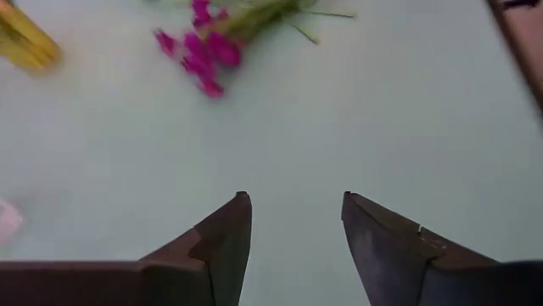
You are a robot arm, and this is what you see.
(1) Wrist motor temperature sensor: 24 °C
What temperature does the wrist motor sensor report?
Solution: The wrist motor sensor reports a temperature of 24 °C.
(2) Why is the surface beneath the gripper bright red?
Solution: The surface is not bright red; it is a pale bluish-grey.
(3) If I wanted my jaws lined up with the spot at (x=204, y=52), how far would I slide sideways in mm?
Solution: 87 millimeters to the left
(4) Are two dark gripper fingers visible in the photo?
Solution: Yes, two dark gripper fingers are visible.
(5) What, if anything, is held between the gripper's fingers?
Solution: The gripper's fingers are not holding anything.
